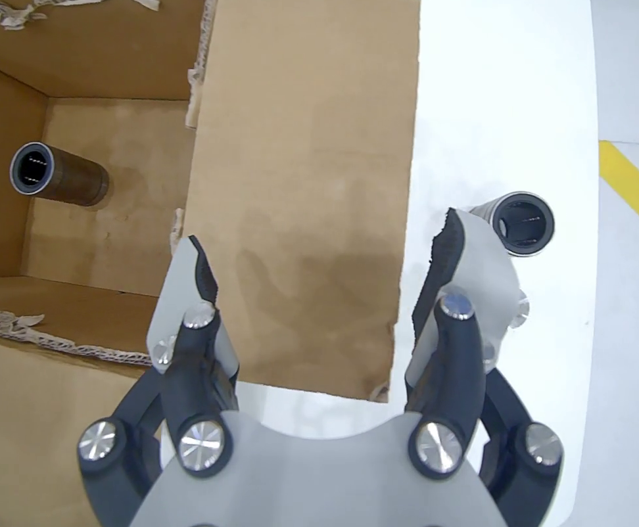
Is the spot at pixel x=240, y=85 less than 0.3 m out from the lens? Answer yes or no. yes
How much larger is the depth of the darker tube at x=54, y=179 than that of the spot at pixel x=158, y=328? 0.187 m
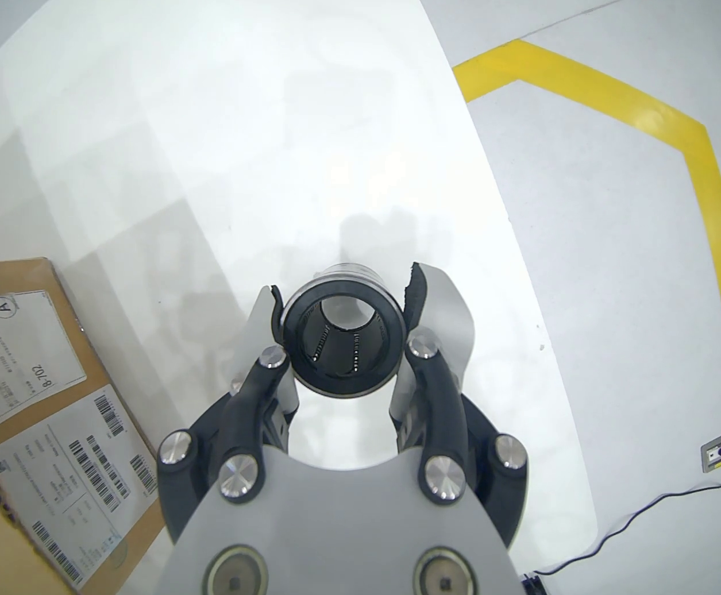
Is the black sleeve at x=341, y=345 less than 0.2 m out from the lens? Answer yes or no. yes
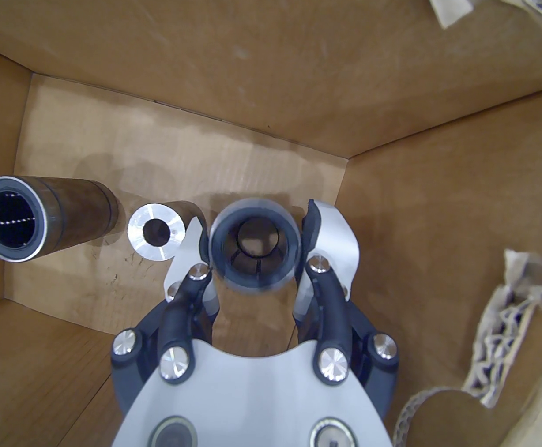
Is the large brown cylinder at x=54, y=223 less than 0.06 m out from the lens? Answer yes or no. no
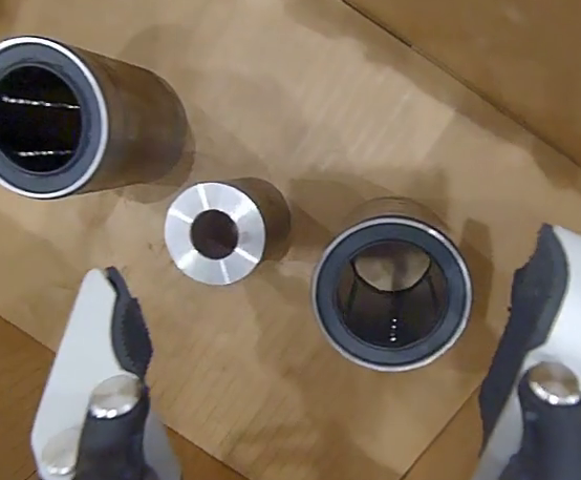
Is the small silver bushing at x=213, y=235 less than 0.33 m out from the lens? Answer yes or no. yes
